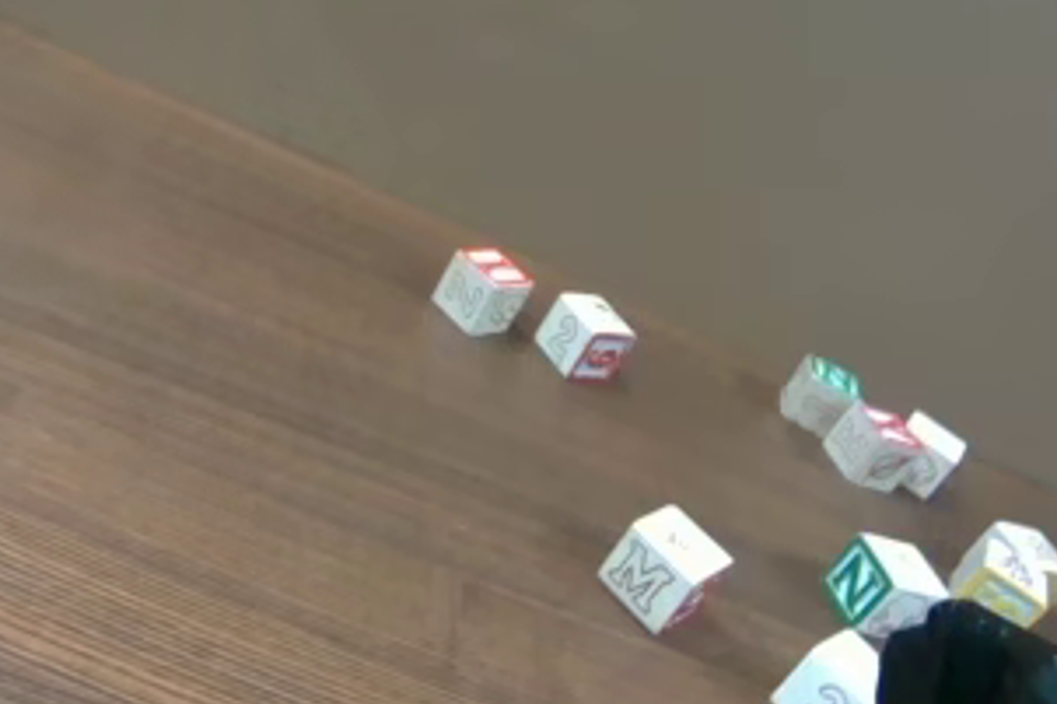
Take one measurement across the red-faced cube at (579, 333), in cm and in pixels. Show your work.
Physical span ~ 4.4 cm
Endpoints: (554, 308), (618, 372)
Span in pixels = sqrt((618 - 554)**2 + (372 - 308)**2) = 91 px
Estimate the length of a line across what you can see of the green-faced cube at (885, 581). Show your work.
Physical span ~ 4.1 cm
Endpoints: (843, 619), (919, 552)
Span in pixels = sqrt((919 - 843)**2 + (619 - 552)**2) = 101 px
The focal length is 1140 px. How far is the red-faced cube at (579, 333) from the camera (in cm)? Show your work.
Depth = focal length * physical span / span in pixels = 1140 * 4.4 / 91 = 55.1 cm
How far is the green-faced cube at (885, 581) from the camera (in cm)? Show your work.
Depth = focal length * physical span / span in pixels = 1140 * 4.1 / 101 = 46.3 cm
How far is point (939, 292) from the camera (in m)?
0.632
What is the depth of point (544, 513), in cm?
43.1
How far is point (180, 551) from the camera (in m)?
0.337
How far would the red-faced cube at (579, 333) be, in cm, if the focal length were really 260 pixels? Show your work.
Depth = focal length * physical span / span in pixels = 260 * 4.4 / 91 = 12.6 cm
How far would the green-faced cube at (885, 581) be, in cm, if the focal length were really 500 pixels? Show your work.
Depth = focal length * physical span / span in pixels = 500 * 4.1 / 101 = 20.3 cm
